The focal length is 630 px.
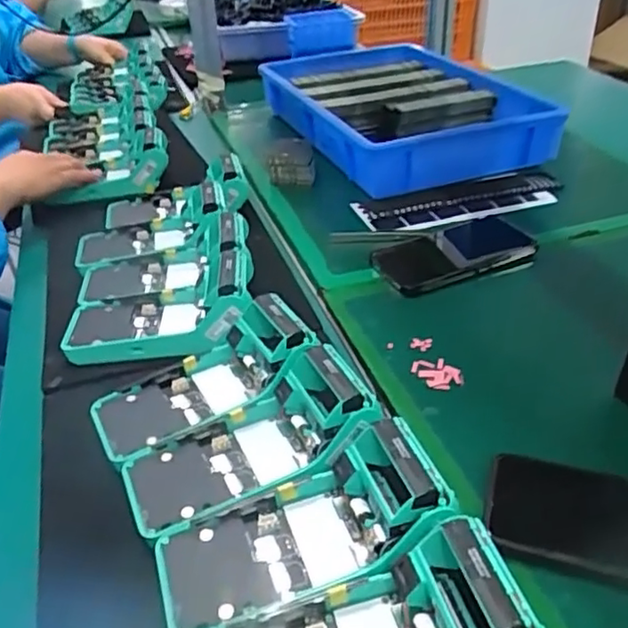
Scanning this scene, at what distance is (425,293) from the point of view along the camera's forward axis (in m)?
0.61

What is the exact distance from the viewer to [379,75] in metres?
1.00

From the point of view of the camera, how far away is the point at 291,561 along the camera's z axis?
37.9cm

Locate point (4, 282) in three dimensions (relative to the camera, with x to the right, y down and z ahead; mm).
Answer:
(-494, -50, 1007)

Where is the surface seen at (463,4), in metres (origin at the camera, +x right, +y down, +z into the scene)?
(0.589, -1.216, 2.478)

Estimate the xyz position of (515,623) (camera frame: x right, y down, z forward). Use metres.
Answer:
(0.092, 0.141, 0.287)

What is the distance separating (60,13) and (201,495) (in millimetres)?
2016

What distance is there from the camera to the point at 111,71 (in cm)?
134.0

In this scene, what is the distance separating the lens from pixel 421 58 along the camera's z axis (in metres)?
1.06

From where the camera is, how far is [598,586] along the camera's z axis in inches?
14.28

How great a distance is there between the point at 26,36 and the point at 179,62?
328 millimetres

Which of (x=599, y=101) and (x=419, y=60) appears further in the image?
(x=599, y=101)

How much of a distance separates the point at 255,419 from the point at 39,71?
131.6cm

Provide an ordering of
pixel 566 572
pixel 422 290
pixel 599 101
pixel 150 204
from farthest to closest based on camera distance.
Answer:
pixel 599 101, pixel 150 204, pixel 422 290, pixel 566 572

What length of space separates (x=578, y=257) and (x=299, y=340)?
34.3 cm

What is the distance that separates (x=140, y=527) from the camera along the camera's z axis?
400 mm

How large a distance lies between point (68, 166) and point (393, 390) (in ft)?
1.80

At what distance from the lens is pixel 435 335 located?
0.55 metres

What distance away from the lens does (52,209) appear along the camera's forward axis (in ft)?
2.72

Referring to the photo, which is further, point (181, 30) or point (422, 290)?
point (181, 30)

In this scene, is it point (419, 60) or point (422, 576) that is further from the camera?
point (419, 60)

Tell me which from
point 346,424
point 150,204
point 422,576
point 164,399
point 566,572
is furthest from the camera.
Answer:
point 150,204

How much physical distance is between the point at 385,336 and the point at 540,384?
136 millimetres
